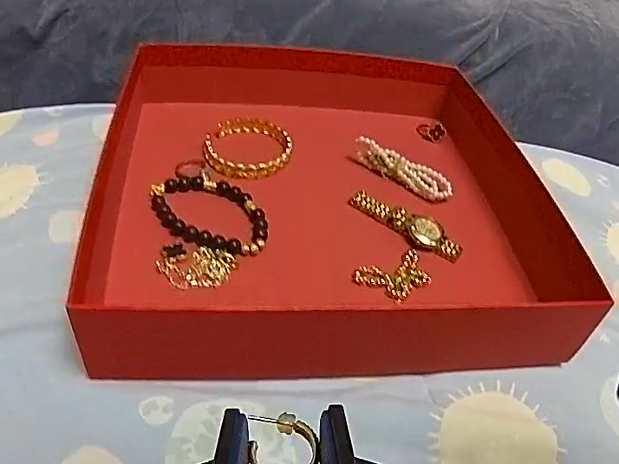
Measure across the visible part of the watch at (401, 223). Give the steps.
Real span ~ 7.2 cm
Edges: (348, 202), (460, 247)
Span in the image = sqrt((460 - 348)**2 + (247 - 202)**2) = 121 px
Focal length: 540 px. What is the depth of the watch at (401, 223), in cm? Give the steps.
Depth = focal length * real span / span in the image = 540 * 7.2 / 121 = 32.1 cm
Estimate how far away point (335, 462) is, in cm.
10.0
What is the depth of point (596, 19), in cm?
79.1
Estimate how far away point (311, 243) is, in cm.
29.5
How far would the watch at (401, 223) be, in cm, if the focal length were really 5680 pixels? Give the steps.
Depth = focal length * real span / span in the image = 5680 * 7.2 / 121 = 338.0 cm
